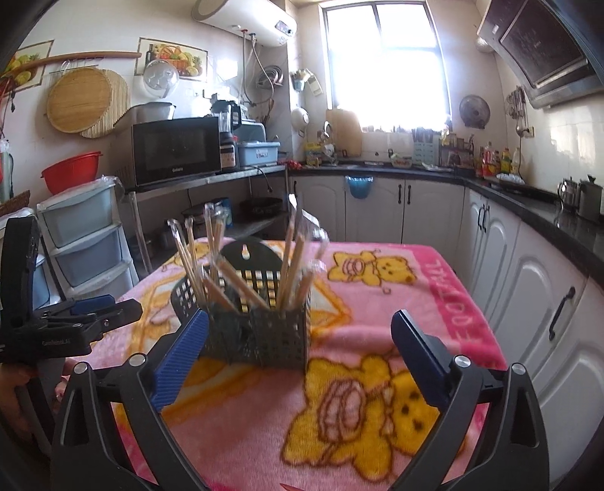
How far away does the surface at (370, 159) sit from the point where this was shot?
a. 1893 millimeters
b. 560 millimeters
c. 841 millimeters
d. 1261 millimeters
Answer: a. 1893 millimeters
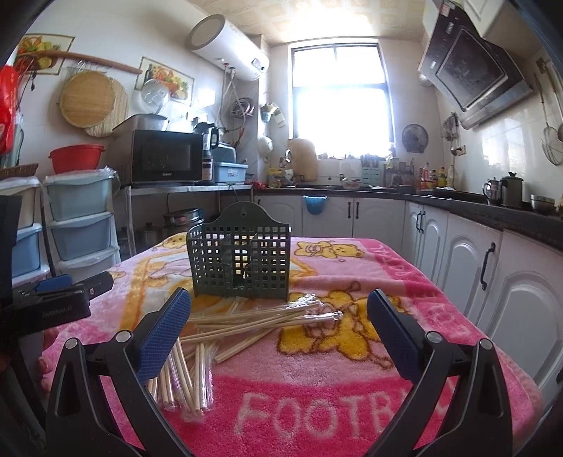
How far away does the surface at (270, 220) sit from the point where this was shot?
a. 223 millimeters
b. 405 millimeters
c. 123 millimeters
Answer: b. 405 millimeters
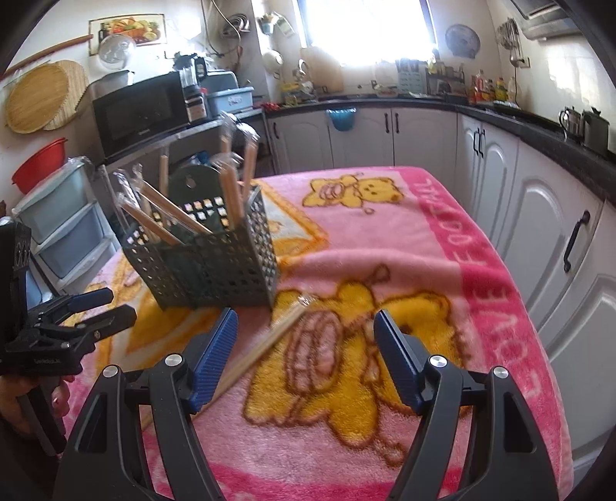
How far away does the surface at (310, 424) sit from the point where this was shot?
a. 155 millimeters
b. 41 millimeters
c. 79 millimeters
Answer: a. 155 millimeters
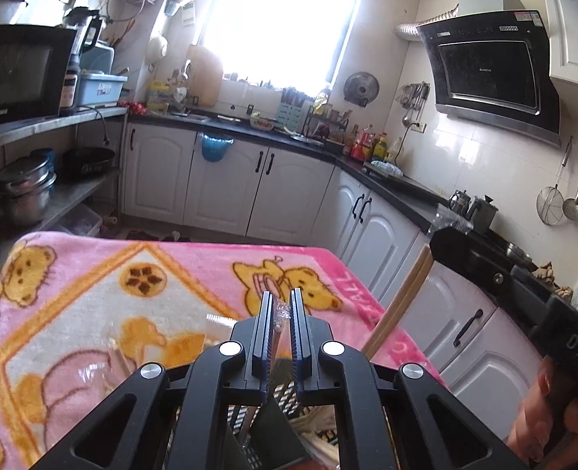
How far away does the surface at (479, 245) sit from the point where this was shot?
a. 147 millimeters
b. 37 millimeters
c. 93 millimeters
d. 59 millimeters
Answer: c. 93 millimeters
